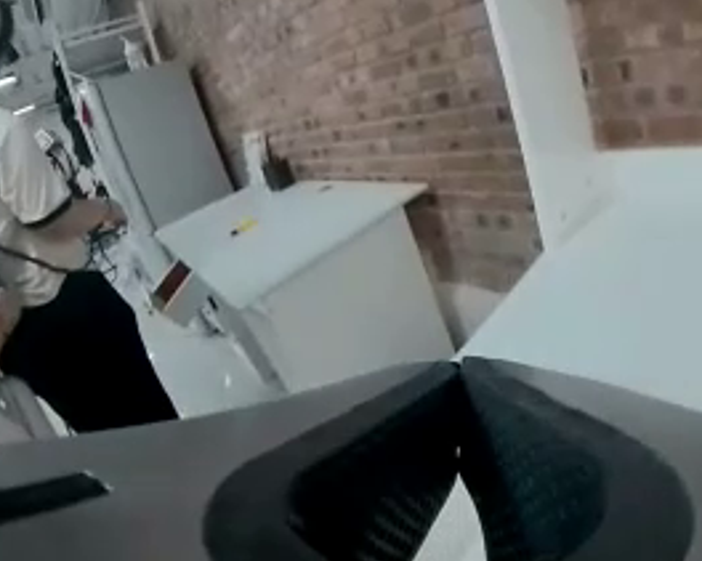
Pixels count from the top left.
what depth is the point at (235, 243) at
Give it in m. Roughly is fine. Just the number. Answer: 1.31
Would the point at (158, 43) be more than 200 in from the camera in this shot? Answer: nope
